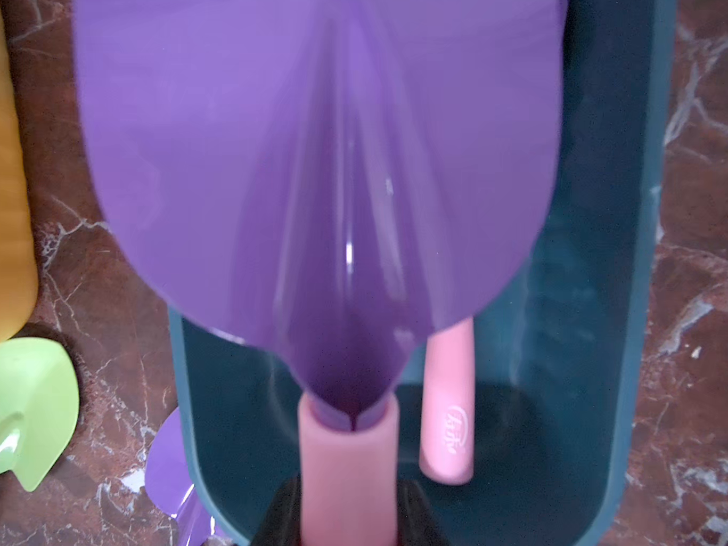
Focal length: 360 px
Estimate the true distance between the blue box seen at (621, 299) and the surface at (117, 527). Roughly is fine.
31 centimeters.
Looking at this photo, what's the depth of the surface at (308, 521)? Roughly is fine.
7 centimeters.
What's the range from the camera to the blue box seen at (621, 299)? Roughly is fine.
12 centimeters.
Less than 35 centimeters between the lens and the surface at (120, 425)? Answer yes or no.
Yes.
Find the depth of the surface at (178, 498). Roughly is fine.
21 centimeters.
Which is nearer to the camera, would you say: the surface at (15, 133) or the surface at (319, 540)?
The surface at (319, 540).
